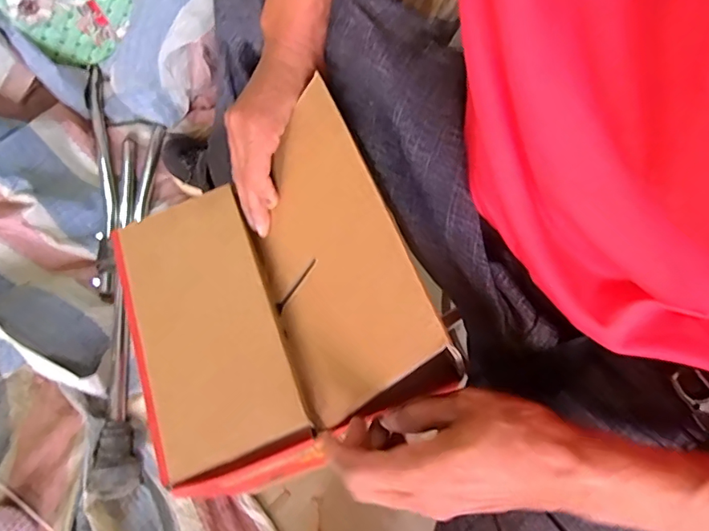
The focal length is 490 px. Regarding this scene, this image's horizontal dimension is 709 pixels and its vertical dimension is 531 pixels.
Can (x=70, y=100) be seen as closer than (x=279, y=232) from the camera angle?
No

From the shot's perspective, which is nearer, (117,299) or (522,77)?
(522,77)

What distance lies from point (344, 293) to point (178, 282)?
6.94 inches

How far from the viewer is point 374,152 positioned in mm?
422

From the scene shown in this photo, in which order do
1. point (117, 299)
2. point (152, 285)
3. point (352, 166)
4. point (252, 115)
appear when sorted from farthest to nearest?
point (117, 299) > point (152, 285) > point (252, 115) > point (352, 166)

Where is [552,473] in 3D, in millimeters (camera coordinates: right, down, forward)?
(110, 116, 277)

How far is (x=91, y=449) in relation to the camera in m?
0.65

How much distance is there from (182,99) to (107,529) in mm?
693

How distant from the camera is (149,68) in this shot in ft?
2.49

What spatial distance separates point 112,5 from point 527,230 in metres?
0.83

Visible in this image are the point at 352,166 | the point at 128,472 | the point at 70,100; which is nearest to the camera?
the point at 352,166

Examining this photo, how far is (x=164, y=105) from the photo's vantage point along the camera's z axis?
86.9 cm

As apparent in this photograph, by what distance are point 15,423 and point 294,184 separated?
0.59m

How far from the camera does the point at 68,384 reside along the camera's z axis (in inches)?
25.30

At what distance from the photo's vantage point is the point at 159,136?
2.950ft

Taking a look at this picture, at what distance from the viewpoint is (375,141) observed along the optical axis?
417 mm

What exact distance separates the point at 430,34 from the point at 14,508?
0.73m

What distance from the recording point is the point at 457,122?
1.321ft

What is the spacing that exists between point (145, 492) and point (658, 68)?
0.71 m

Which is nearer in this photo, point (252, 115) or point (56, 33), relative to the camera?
point (252, 115)

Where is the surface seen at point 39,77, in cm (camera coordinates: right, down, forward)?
(-52.2, -31.2, 81.1)

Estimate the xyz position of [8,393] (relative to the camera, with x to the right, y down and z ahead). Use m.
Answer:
(-0.498, 0.184, 0.704)

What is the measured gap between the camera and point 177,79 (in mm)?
784
